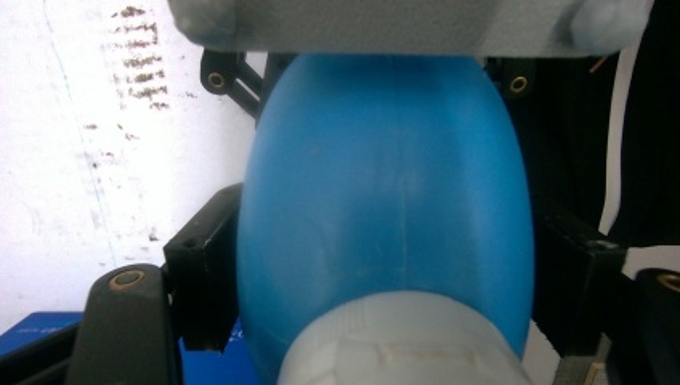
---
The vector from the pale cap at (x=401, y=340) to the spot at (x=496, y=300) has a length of 23 millimetres.
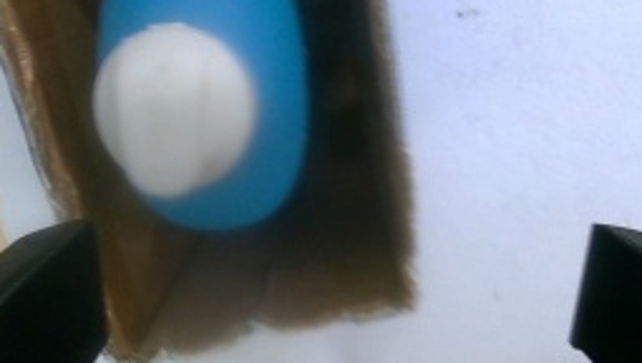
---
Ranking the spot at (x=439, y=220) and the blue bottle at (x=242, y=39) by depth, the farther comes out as the spot at (x=439, y=220).
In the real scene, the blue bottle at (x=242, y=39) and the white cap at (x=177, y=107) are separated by 28 millimetres, point to point.
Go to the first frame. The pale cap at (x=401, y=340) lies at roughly 52 millimetres from the camera.
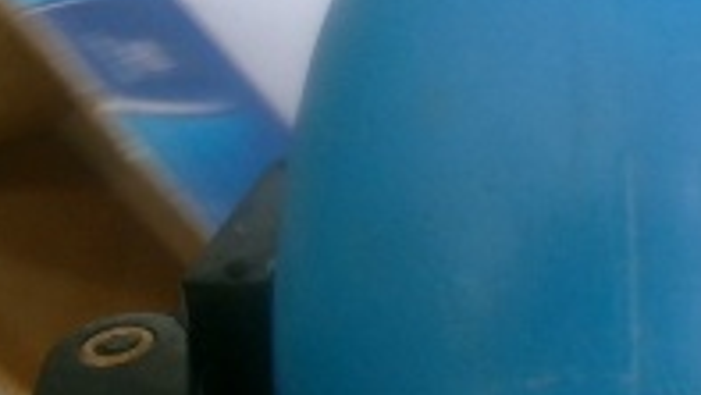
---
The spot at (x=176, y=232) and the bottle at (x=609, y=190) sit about 382 millimetres from each other.
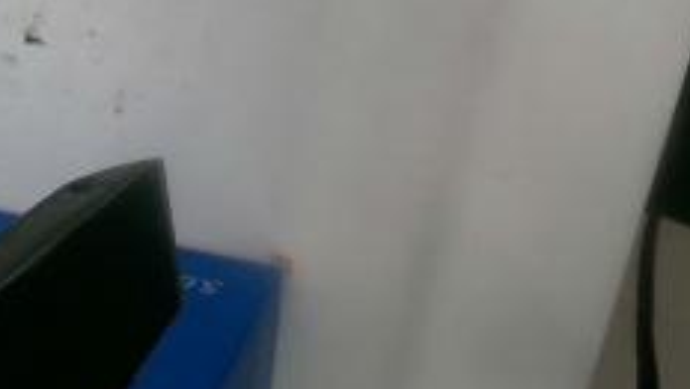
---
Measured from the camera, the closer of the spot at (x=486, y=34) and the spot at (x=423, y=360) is the spot at (x=486, y=34).
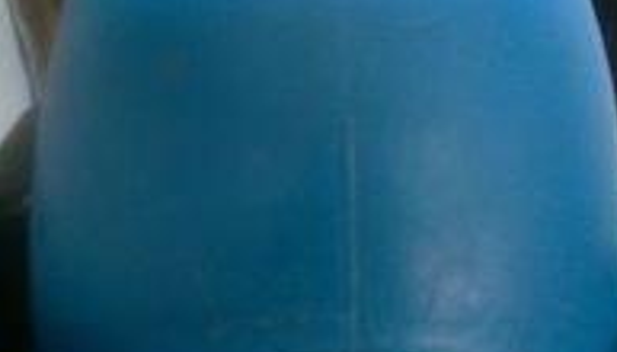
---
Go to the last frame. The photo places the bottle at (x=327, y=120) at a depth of 64 millimetres.
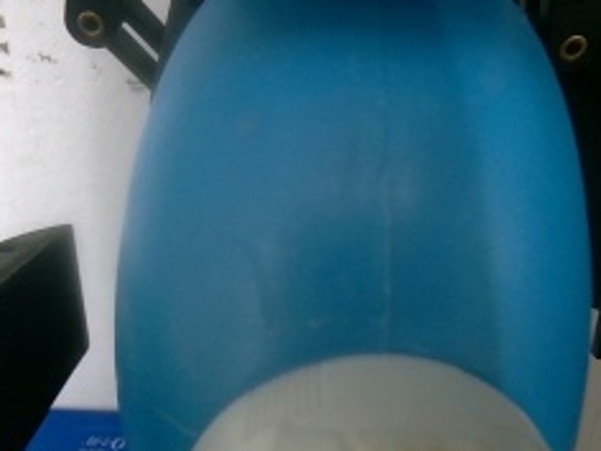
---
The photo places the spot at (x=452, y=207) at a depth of 78 millimetres.
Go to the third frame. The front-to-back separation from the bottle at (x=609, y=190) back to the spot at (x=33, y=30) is 193 millimetres.
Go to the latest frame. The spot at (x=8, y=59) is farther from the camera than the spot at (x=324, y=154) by 182 millimetres.
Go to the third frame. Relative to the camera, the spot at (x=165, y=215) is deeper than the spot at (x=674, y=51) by 362 millimetres.
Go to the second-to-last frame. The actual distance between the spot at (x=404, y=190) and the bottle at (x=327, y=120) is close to 9 millimetres.
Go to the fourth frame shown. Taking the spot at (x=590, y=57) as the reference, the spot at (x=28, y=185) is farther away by 55 millimetres.
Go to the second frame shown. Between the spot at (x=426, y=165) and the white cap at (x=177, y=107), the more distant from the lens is the spot at (x=426, y=165).
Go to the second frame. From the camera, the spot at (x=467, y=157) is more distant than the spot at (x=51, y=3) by 146 millimetres.
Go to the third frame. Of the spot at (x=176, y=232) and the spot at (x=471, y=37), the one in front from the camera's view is the spot at (x=471, y=37).
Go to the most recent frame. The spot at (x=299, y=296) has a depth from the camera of 77 millimetres.
